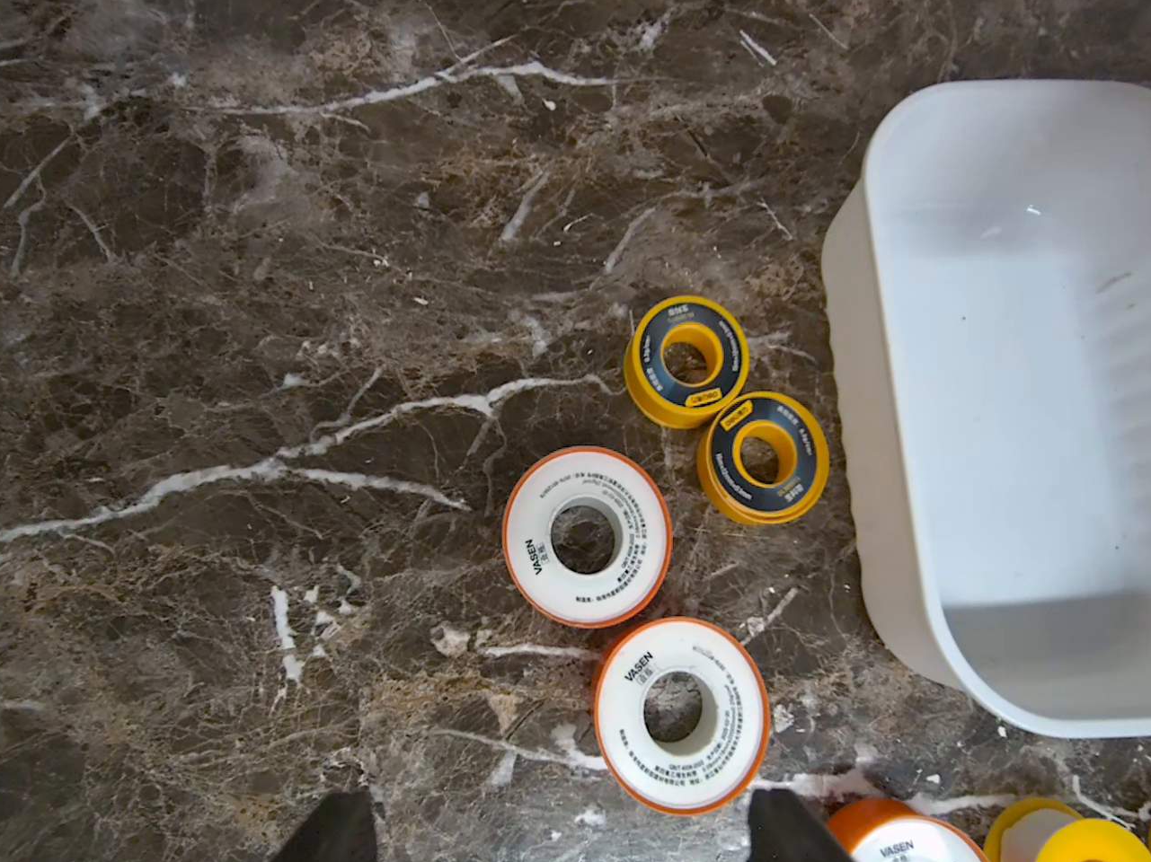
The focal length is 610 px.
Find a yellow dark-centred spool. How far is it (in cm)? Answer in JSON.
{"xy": [686, 318], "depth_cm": 28.1}
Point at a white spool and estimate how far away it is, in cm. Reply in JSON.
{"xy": [596, 479], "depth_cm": 26.0}
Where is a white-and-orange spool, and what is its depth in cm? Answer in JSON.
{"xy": [896, 842], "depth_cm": 24.1}
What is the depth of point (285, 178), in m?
0.30
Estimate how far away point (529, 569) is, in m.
0.25
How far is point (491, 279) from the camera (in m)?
0.30
